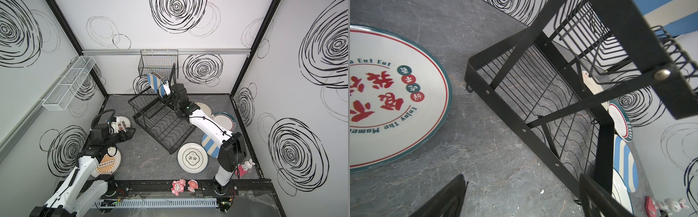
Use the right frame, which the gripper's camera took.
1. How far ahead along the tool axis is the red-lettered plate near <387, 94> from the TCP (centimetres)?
Around 12.0 cm
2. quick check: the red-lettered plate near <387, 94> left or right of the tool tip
Left
